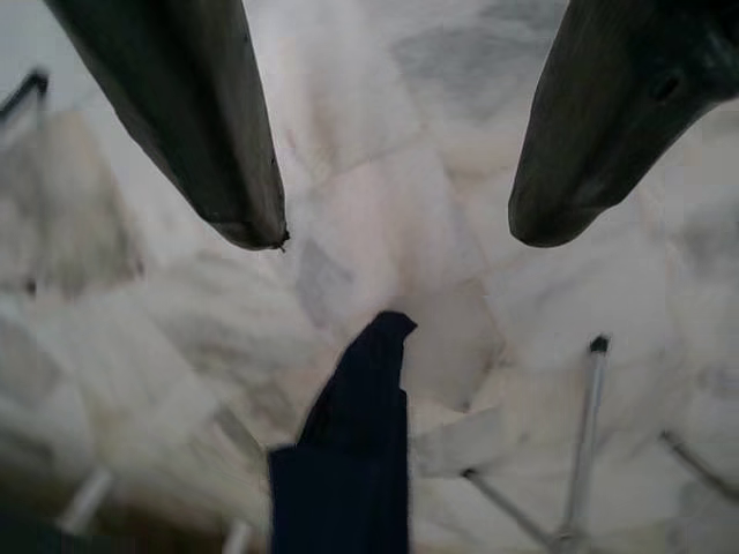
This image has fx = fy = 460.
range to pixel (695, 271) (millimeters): 808
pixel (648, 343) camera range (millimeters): 876
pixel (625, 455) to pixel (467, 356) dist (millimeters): 444
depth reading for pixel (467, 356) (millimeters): 927
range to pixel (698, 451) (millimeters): 987
